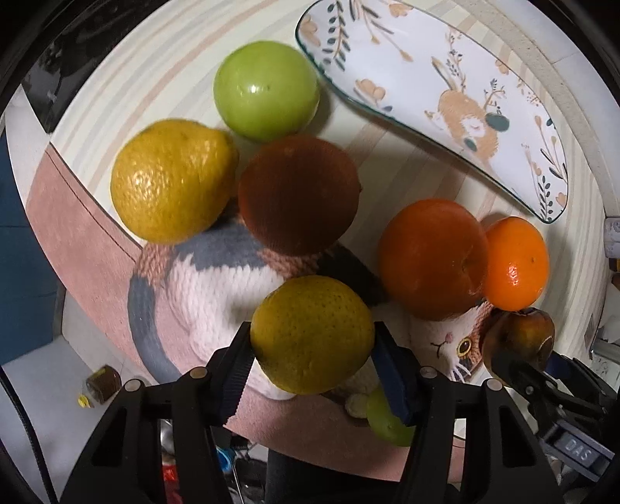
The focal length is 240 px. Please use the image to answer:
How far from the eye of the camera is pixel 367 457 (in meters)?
0.14

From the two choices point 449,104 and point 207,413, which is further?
point 449,104

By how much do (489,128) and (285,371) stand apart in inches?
7.95

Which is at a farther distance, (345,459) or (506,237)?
(345,459)

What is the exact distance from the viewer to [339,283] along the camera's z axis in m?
0.10

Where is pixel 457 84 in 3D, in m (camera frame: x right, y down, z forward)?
(0.107, -0.132, 0.112)

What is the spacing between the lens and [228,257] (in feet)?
0.39

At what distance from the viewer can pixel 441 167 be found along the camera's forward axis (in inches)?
4.78

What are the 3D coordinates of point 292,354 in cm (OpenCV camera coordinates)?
(-0.7, 3.5, 8.6)

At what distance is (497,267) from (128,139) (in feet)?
0.76

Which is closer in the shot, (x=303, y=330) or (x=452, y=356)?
(x=303, y=330)

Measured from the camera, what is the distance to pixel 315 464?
0.13 m

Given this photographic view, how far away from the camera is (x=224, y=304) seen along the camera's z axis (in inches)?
4.69

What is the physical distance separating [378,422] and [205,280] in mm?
122

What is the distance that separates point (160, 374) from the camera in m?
0.12

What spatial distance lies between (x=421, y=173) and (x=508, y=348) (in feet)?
0.40

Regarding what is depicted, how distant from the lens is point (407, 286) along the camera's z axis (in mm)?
89

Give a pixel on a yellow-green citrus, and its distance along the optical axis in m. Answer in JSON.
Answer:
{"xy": [312, 334], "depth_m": 0.087}
